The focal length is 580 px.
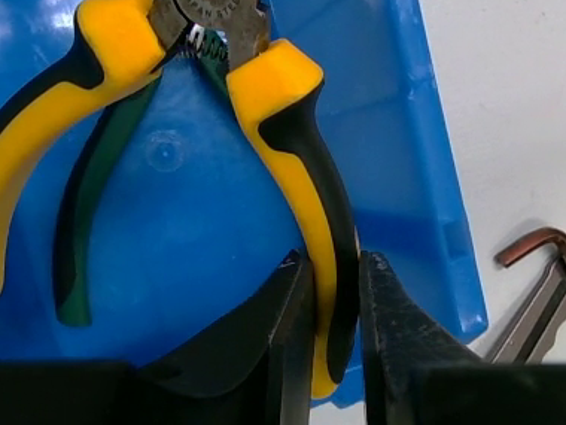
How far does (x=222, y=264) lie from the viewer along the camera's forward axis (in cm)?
26.7

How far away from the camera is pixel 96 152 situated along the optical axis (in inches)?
9.55

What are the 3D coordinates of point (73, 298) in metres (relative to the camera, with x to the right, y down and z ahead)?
(-0.081, 0.034, 0.241)

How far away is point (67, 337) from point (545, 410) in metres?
0.249

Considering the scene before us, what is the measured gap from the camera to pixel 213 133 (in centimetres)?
26.1

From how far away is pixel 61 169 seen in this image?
248 mm

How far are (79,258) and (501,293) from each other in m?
0.209

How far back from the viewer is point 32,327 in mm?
229

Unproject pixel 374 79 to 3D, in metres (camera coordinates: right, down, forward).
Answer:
(0.029, -0.043, 0.184)

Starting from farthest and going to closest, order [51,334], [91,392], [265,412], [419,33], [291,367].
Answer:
[51,334]
[419,33]
[291,367]
[265,412]
[91,392]

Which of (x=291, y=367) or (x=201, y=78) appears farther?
(x=201, y=78)

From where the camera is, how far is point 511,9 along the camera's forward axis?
29.2 cm

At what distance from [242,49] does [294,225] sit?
16.6cm

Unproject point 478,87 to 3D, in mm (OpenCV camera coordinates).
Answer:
(102, -65, 292)

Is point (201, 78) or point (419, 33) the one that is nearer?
point (419, 33)

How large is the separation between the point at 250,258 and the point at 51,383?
0.235 m

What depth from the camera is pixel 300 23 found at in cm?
23.4

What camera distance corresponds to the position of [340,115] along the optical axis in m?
0.220

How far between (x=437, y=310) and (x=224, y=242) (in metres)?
0.112

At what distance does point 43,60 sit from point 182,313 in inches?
4.68

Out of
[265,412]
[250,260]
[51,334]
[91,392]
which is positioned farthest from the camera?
[250,260]

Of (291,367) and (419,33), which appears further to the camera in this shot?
(419,33)

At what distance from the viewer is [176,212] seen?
0.260m
